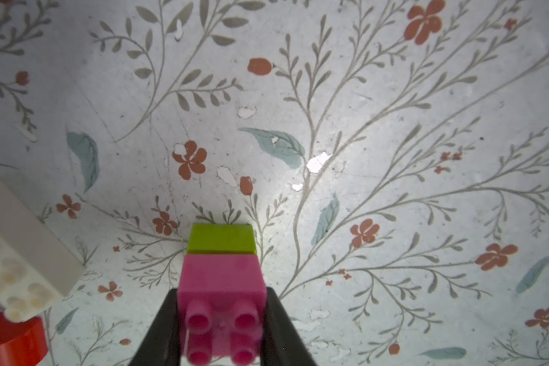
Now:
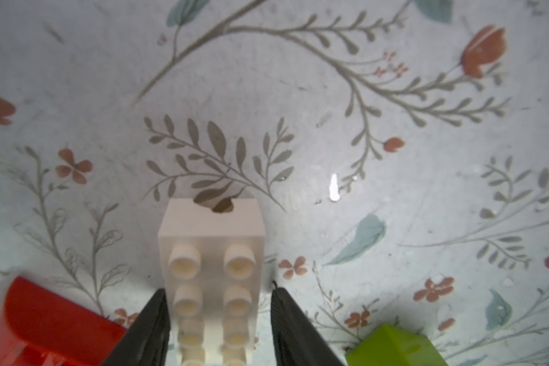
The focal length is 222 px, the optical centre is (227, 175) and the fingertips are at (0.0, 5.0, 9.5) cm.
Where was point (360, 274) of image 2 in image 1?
[117, 183]
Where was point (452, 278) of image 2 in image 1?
[191, 141]
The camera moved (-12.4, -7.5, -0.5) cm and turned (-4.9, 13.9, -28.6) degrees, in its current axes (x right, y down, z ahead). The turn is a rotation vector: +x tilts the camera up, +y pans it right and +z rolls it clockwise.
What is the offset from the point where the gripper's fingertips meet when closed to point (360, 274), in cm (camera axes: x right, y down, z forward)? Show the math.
Match in image 1: (117, 183)
Lens distortion: small
Without the rotation = (117, 183) rotated by (4.9, -13.9, 28.6) degrees = (57, 86)
Shift in x = 57 - 360 = -303 px
Pixels from centre = 57 - 227 = -170 px
Depth = (focal length × move right - pixels from centre × move ahead) / shift = (222 × (-12.4) - (-170) × (-0.5)) / (-303) = (-2752.8 - 85) / (-303) = -2837.8 / (-303) = 9.4 cm
Right of the camera ≈ 5.6 cm
Down from the camera ≈ 3.9 cm
From the fingertips = (right, down, depth) - fingertips = (5.6, 3.9, 9.4) - (0.0, 5.0, 9.5) = (5.6, -1.1, -0.1) cm
Between the fingers? no
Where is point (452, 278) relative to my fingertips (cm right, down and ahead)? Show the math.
Match in image 1: (191, 141)
Lens distortion: small
Without the rotation = (191, 141) rotated by (4.9, -13.9, 28.6) degrees = (161, 91)
Shift in x = 161 - 452 = -291 px
Pixels from centre = 161 - 227 = -66 px
Depth = (focal length × move right - pixels from centre × move ahead) / shift = (222 × (-12.4) - (-66) × (-0.5)) / (-291) = (-2752.8 - 33) / (-291) = -2785.8 / (-291) = 9.6 cm
Right of the camera ≈ 9.9 cm
Down from the camera ≈ 4.1 cm
From the fingertips = (right, down, depth) - fingertips = (9.9, 4.1, 9.6) - (0.0, 5.0, 9.5) = (9.9, -0.9, 0.1) cm
Between the fingers? no
